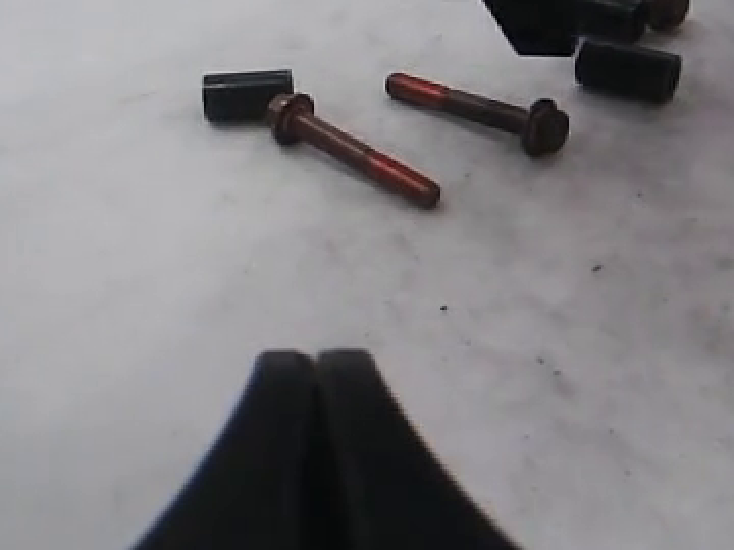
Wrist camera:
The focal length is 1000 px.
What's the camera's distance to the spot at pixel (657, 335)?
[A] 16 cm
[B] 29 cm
B
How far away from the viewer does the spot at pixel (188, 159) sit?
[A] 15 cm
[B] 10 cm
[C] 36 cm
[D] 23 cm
C
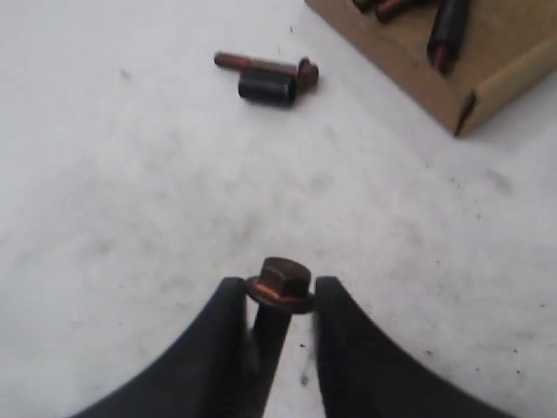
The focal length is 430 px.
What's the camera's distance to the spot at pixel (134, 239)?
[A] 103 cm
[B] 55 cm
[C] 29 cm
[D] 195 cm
C
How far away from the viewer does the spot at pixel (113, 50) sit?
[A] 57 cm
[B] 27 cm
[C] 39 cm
C
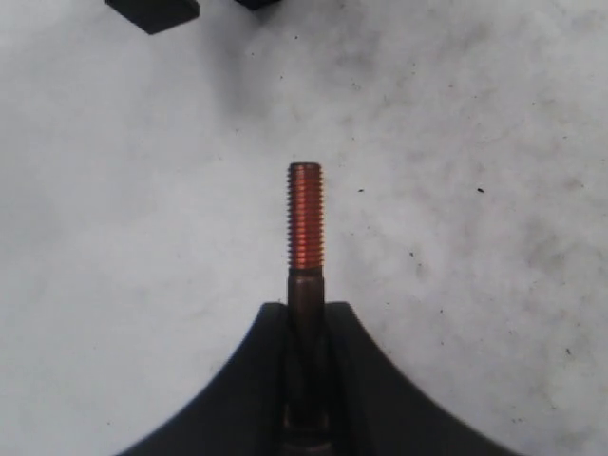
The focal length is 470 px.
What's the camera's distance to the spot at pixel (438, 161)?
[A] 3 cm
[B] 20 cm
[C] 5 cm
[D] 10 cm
B
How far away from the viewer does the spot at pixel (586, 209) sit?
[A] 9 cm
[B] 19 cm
B
